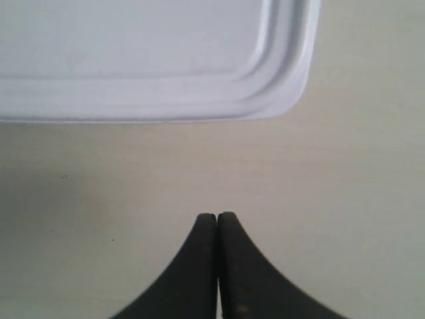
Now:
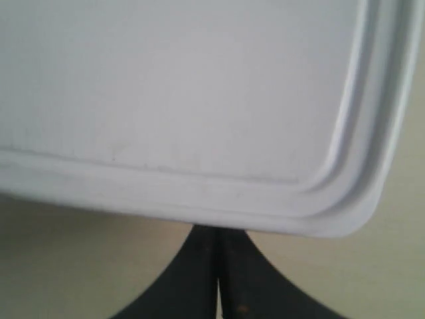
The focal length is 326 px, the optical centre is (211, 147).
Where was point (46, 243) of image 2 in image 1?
out of view
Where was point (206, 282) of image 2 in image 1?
on the gripper
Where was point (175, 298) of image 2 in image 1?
on the gripper
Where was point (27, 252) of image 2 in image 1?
out of view
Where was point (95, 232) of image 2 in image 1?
out of view
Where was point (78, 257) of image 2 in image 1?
out of view
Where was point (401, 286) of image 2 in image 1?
out of view
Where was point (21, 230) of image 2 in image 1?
out of view
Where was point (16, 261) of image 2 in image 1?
out of view
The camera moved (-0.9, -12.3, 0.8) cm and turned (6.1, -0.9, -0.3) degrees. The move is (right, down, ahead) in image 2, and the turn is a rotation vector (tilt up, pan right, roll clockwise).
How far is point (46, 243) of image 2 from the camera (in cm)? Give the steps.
In image 1: out of view, so can't triangulate
Depth ≈ 17.9 cm
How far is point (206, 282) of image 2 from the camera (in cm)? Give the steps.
In image 1: it moves with the camera, so can't triangulate
Depth ≈ 7.5 cm
